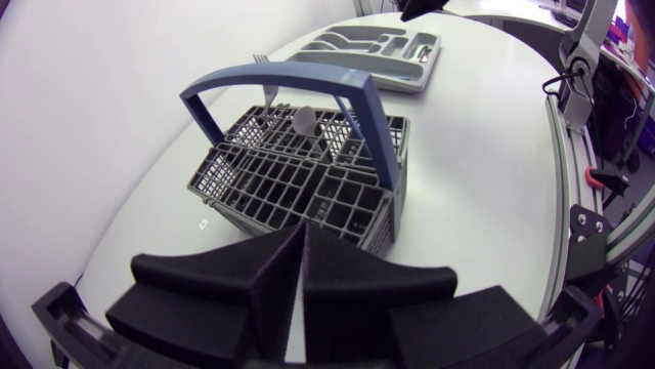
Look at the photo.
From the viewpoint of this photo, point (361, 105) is twelve centimetres away.
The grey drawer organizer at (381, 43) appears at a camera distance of forty-nine centimetres.
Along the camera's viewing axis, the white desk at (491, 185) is twenty-five centimetres out.
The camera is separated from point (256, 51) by seventy-seven centimetres.
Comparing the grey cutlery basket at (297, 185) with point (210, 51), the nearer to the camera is the grey cutlery basket at (297, 185).
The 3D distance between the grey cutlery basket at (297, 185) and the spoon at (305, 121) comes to seven centimetres.
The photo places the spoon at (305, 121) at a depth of twenty-three centimetres.
